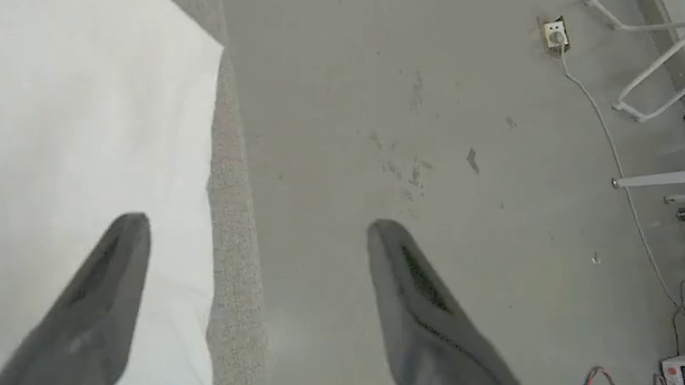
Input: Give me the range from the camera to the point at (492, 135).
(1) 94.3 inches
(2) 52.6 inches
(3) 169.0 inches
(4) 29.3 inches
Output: 2
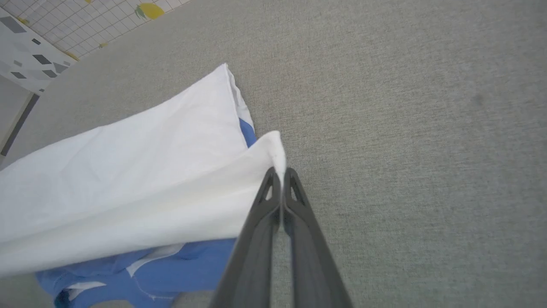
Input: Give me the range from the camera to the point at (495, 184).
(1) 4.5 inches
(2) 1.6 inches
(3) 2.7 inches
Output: 1
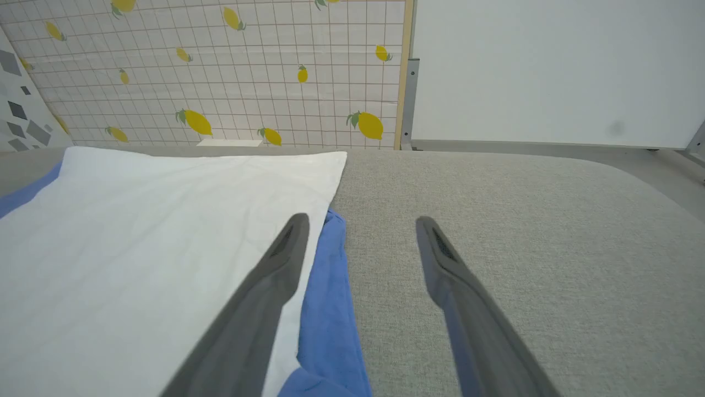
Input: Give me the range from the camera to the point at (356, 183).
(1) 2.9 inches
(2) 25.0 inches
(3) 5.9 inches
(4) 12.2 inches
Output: 4
